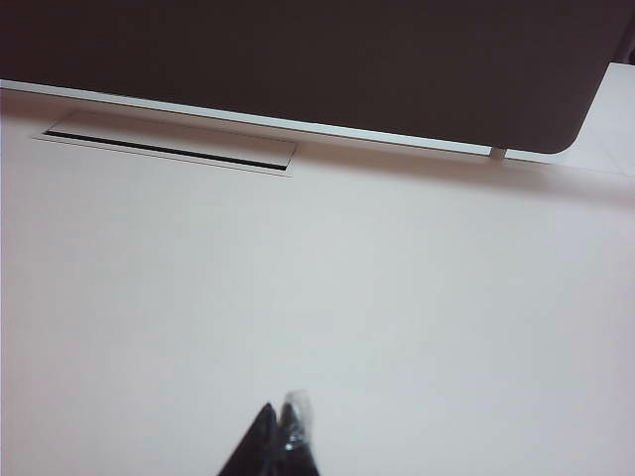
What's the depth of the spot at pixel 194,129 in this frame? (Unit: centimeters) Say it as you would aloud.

seventy-four centimetres

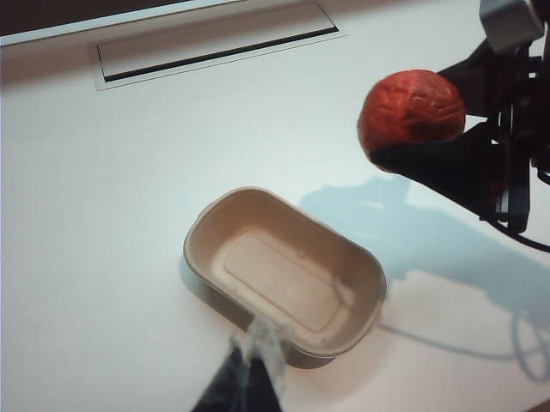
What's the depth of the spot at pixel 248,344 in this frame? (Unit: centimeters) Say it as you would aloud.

thirty-six centimetres

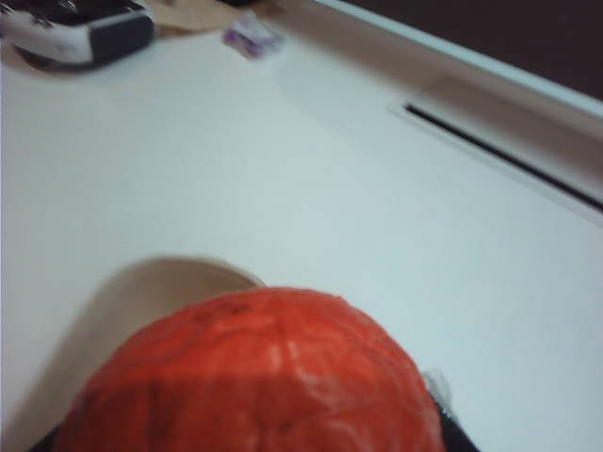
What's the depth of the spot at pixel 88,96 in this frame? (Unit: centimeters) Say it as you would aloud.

fifty-one centimetres

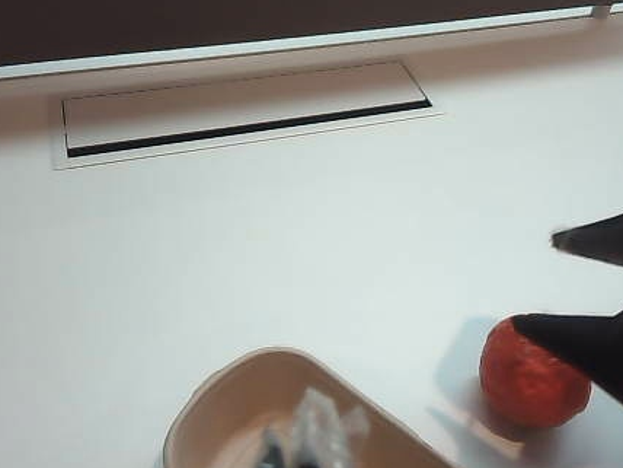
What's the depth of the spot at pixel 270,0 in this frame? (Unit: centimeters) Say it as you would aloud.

sixty-nine centimetres

